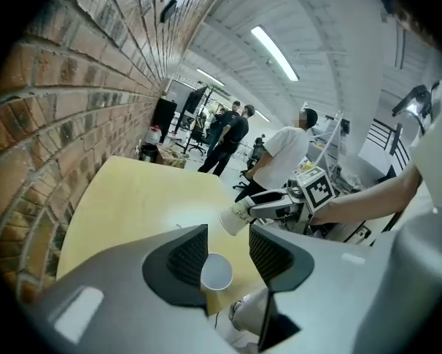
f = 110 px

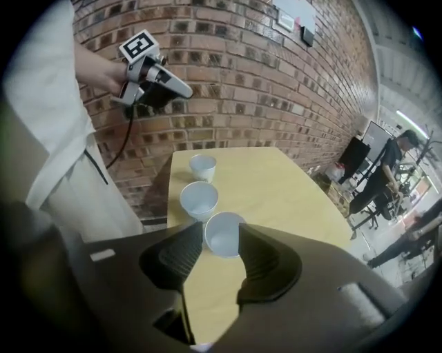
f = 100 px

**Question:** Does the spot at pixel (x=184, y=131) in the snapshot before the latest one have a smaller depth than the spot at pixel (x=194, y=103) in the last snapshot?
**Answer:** no

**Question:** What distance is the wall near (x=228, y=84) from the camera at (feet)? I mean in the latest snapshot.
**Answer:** 1.1 feet

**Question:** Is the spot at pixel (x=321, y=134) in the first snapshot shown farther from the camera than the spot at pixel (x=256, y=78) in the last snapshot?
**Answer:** yes

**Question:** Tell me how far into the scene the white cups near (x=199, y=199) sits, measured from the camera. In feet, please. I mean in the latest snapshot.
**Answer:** 0.8 feet

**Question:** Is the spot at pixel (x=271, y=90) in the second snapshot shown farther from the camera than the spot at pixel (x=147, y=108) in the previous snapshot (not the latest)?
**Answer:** no

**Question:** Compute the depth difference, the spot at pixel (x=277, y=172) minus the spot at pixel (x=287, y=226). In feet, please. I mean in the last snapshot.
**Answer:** 0.6 feet

